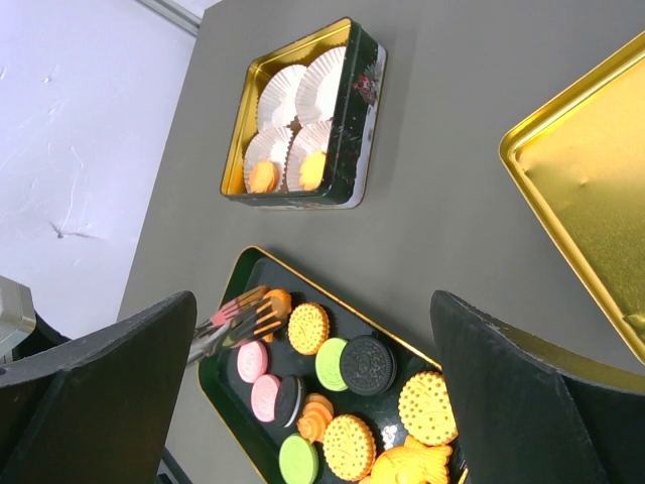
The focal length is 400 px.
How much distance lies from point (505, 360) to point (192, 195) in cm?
60.4

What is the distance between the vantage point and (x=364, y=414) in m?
0.323

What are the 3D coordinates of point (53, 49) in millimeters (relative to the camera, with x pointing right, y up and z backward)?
(-456, 332, -663)

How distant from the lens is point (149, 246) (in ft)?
2.327

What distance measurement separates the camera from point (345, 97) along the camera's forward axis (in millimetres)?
353

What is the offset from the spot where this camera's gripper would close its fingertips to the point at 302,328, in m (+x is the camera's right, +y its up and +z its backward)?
(-0.015, -0.059, -0.228)

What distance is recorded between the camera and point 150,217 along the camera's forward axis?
73.8cm

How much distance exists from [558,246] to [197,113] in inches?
24.29

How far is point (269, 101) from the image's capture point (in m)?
0.474

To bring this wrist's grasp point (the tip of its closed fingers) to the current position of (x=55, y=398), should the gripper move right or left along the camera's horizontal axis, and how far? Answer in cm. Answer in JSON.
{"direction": "left", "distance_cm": 4.4}

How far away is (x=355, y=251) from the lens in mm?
372

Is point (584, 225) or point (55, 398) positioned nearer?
point (55, 398)

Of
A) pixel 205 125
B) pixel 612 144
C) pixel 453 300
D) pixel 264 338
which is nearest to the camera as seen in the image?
pixel 453 300

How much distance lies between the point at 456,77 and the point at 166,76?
65.5 centimetres

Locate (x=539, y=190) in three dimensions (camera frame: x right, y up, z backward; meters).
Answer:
(0.147, 0.037, -0.265)

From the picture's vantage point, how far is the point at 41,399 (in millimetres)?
66

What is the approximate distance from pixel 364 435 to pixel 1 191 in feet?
2.318

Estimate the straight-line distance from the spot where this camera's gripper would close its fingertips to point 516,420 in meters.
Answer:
0.081

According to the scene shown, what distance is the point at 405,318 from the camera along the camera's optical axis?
1.054ft

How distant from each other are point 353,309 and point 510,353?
0.244m

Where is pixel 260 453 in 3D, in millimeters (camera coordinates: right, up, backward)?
(-61, -205, -387)

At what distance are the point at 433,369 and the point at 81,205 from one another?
0.709 meters

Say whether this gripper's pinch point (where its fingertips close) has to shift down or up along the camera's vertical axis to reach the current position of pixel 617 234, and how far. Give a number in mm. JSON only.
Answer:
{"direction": "up", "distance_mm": 27}

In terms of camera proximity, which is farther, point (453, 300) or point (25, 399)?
point (453, 300)

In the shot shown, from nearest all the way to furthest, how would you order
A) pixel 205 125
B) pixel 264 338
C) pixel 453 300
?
1. pixel 453 300
2. pixel 264 338
3. pixel 205 125

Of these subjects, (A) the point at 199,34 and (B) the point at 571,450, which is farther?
(A) the point at 199,34

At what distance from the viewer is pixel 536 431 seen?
0.077m
